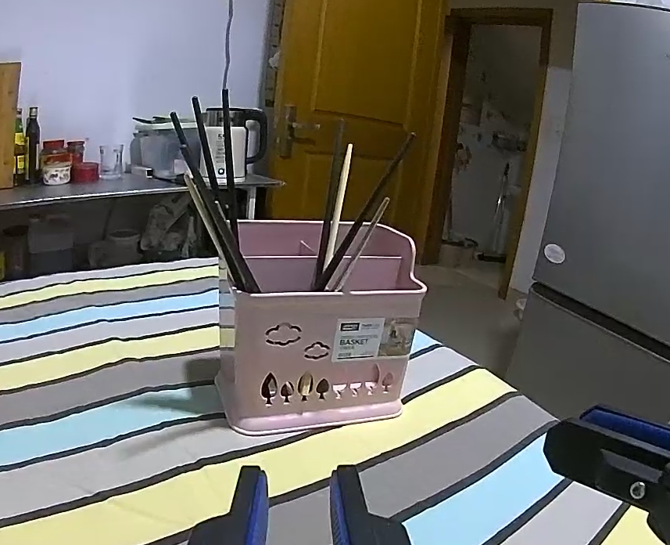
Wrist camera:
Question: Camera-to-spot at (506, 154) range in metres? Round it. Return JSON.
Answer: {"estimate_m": 4.1}

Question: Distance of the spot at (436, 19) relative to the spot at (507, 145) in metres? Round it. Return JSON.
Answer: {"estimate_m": 2.4}

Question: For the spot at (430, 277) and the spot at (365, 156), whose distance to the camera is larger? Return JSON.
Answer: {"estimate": "spot at (430, 277)"}

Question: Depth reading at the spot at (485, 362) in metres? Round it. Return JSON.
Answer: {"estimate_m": 2.2}

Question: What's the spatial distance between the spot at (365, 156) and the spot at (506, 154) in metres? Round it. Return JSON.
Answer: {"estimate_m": 2.7}

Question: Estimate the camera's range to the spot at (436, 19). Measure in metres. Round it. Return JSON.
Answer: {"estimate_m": 1.9}

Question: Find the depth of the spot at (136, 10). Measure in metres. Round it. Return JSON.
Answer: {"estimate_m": 1.5}

